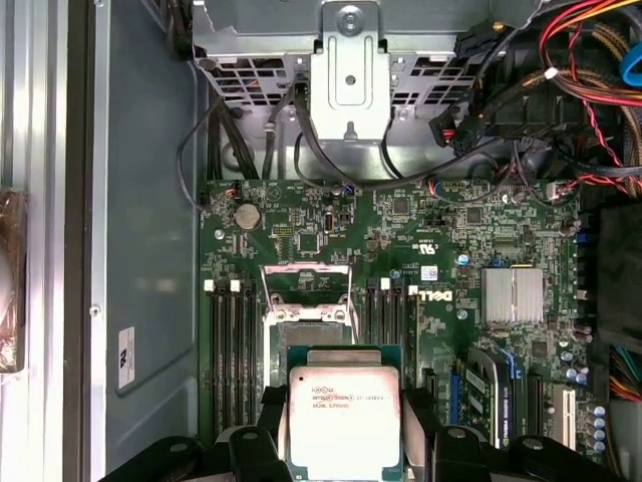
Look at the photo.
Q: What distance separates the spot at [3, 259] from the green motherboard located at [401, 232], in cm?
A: 33.8 cm
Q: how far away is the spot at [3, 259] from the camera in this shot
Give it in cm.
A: 33.6 cm
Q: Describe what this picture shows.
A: A black gripper holds a processor over the green motherboard of an open computer case, with cables and metal brackets around it.
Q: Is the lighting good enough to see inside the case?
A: Yes, the scene is brightly lit, with some glare on the shiny metal parts.
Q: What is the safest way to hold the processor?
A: By its edges, without touching the contacts.
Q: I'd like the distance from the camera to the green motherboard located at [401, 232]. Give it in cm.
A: 31.8 cm
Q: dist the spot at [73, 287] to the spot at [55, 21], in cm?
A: 31.3 cm
